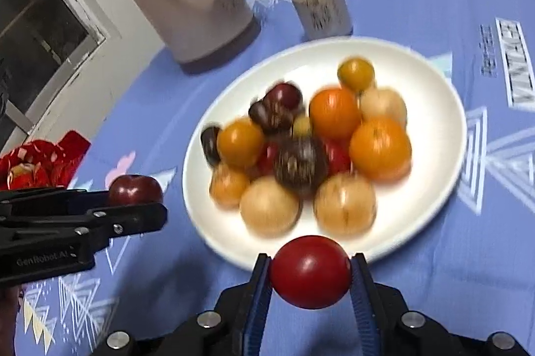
Q: What width must the gripper clear to close on the small red tomato at x=309, y=269?
A: 2.9 centimetres
Q: Say the depth of the small red tomato at x=309, y=269.
A: 10.1 centimetres
Q: Estimate the distance that separates the small red tomato at x=309, y=269 and the white plate at x=411, y=203.
A: 13.5 centimetres
